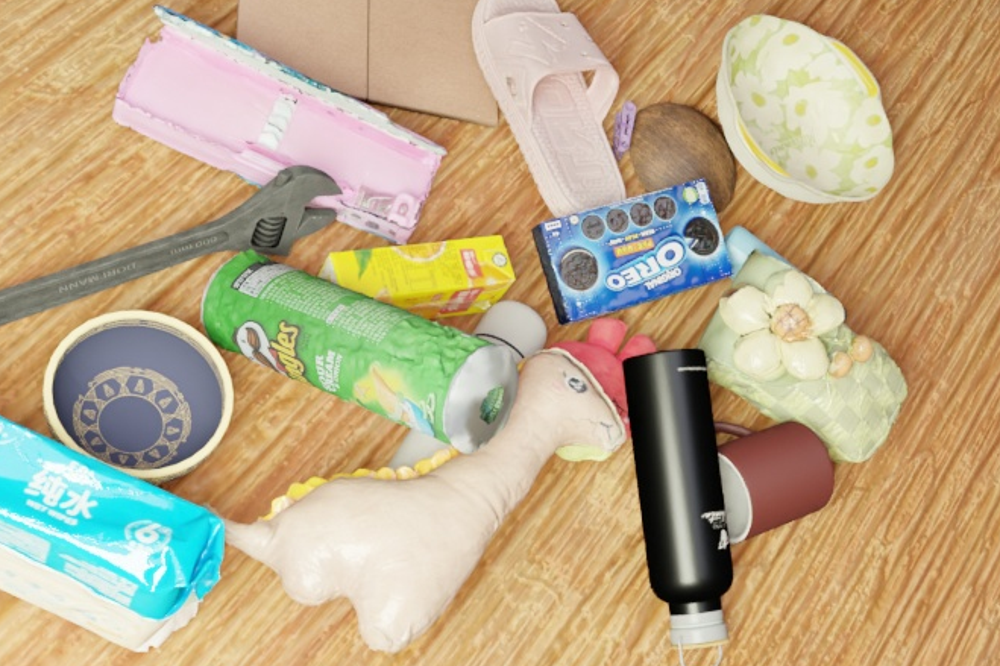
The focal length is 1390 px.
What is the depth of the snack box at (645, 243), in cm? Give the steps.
Opposite edges: (545, 276), (720, 225)
True size across the view ≈ 14.2 cm
Size in the image = sqrt((720 - 545)^2 + (276 - 225)^2) = 182 px
Depth = focal length * true size / size in the image = 1390 * 14.2 / 182 = 108.5 cm
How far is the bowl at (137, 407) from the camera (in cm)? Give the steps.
Opposite edges: (42, 396), (234, 396)
True size across the view ≈ 12.2 cm
Size in the image = 234 - 42 = 192 px
Depth = focal length * true size / size in the image = 1390 * 12.2 / 192 = 88.3 cm
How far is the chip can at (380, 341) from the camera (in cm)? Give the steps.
Opposite edges: (211, 278), (510, 407)
True size across the view ≈ 20.9 cm
Size in the image = sqrt((510 - 211)^2 + (407 - 278)^2) = 326 px
Depth = focal length * true size / size in the image = 1390 * 20.9 / 326 = 89.1 cm
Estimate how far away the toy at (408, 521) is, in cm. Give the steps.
Opposite edges: (290, 596), (623, 416)
True size across the view ≈ 24.4 cm
Size in the image = sqrt((623 - 290)^2 + (596 - 416)^2) = 379 px
Depth = focal length * true size / size in the image = 1390 * 24.4 / 379 = 89.5 cm
